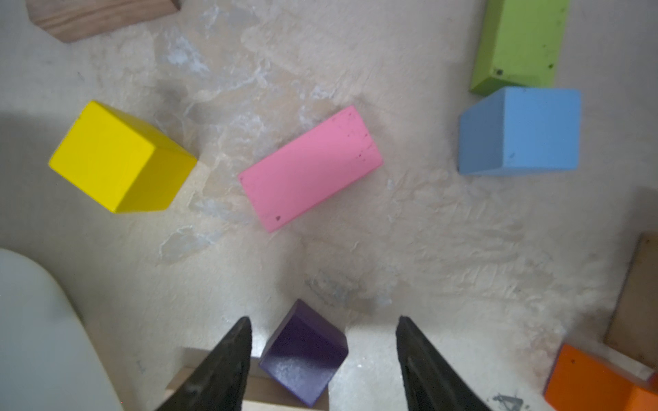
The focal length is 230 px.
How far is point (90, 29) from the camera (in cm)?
11.4
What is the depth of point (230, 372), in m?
0.077
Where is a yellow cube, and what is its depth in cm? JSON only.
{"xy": [117, 159], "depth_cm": 8.8}
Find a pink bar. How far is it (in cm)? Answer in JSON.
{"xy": [334, 154], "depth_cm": 10.4}
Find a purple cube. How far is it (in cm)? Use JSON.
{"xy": [305, 353], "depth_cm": 10.3}
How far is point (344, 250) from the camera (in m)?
0.120
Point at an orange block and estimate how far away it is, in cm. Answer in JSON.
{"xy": [588, 384], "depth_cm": 10.7}
